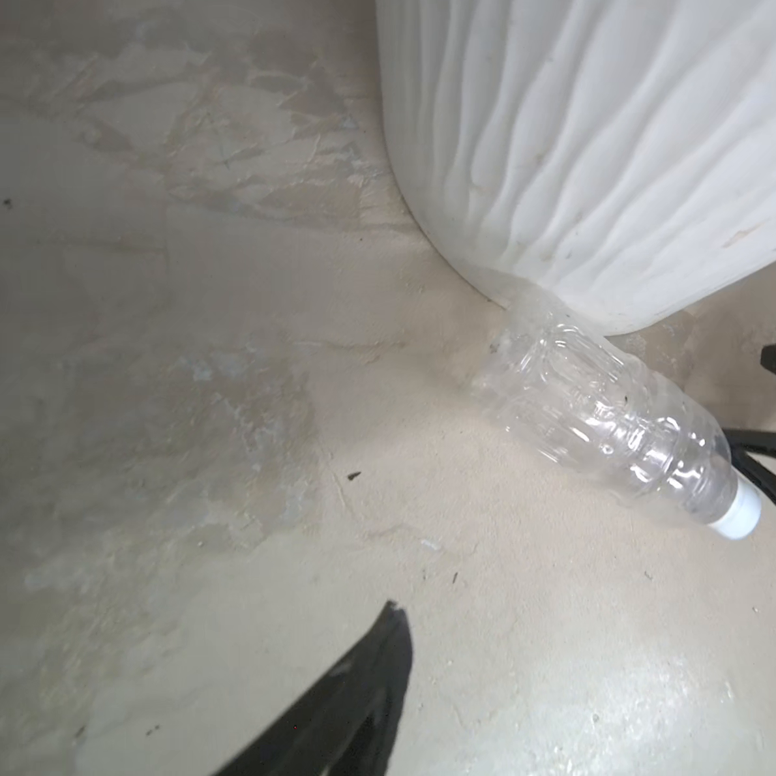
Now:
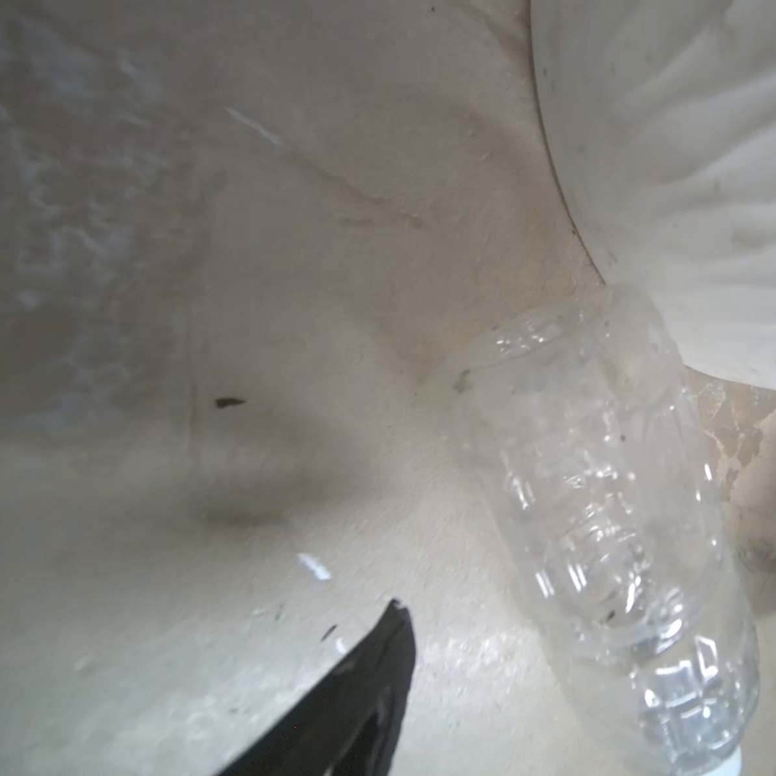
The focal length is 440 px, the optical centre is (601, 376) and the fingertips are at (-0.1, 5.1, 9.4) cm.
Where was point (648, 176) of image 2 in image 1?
[495, 254]
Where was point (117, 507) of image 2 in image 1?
[327, 546]
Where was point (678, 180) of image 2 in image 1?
[506, 249]
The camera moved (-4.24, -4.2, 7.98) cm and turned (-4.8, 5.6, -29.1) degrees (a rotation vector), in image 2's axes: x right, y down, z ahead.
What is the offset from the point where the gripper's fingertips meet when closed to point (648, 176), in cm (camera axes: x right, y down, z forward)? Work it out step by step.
Same point in image 1: (495, 254)
Lens distortion: small
Without the rotation = (495, 254) rotated by (4.8, -5.6, 29.1) degrees = (533, 162)
Parallax in x = 533 - 648 = -115 px
Pixels from centre = 533 - 601 = -68 px
Depth = (focal length · move right - pixels from centre · move ahead) / parallax = (440 · (-4.24) - (-68) · 7.98) / (-115) = (-1865.6 - (-542.64)) / (-115) = -1322.96 / (-115) = 11.5 cm
Right of the camera ≈ 1.2 cm
Down from the camera ≈ -4.9 cm
From the fingertips = (right, down, depth) - fingertips = (1.2, -4.9, 11.5) - (-0.1, 5.1, 9.4) = (1.3, -10.0, 2.1) cm
If I closed now, would that point be between the fingertips? no
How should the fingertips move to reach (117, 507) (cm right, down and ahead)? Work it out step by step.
Same point in image 1: (327, 546)
Lens distortion: small
Without the rotation = (327, 546) rotated by (4.8, -5.6, 29.1) degrees = (226, 345)
Parallax in y = 345 - 507 = -162 px
Pixels from centre = 345 - 376 = -31 px
Depth = (focal length · move down - pixels from centre · move ahead) / parallax = (440 · (-4.2) - (-31) · 7.98) / (-162) = (-1848 - (-247.38)) / (-162) = -1600.62 / (-162) = 9.9 cm
Right of the camera = (x - centre x) · depth / focal length = (117 - 601) · 9.9 / 440 = -10.9 cm
Down from the camera = (y - centre y) · depth / focal length = (507 - 376) · 9.9 / 440 = 2.9 cm
From the fingertips = (right, down, depth) - fingertips = (-10.9, 2.9, 9.9) - (-0.1, 5.1, 9.4) = (-10.8, -2.2, 0.5) cm
If I closed now, would that point be between the fingertips? no
